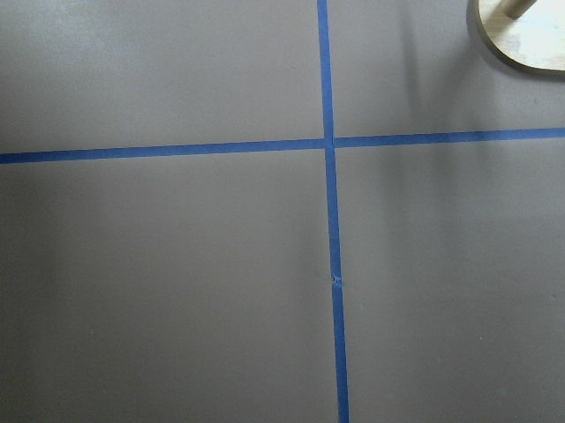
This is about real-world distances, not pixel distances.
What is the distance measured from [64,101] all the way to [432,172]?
372 mm

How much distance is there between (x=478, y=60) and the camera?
1.332 ft

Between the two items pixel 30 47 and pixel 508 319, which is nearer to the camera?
pixel 508 319

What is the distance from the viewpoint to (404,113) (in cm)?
40.4

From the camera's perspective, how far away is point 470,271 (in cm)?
39.3

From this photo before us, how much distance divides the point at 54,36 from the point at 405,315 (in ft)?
1.467

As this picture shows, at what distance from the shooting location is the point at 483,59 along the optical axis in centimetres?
40.6

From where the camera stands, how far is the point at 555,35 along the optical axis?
0.396 meters

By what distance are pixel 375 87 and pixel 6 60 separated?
374 mm

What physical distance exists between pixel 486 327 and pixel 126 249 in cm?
35.3

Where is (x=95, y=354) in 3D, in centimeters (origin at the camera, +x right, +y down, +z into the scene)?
(-18.0, 13.5, 39.3)

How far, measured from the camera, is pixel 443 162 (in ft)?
1.313

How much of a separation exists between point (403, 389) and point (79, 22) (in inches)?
19.03

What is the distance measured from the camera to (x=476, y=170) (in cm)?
39.9

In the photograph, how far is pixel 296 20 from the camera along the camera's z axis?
0.412 m

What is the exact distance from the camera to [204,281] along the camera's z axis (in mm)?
397

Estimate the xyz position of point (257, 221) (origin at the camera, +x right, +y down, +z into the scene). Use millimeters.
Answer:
(-25, 8, 400)

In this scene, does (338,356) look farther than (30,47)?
No

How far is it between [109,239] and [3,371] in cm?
16.3

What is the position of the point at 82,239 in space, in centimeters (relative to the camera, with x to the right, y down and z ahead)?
(-19.6, 2.5, 40.1)
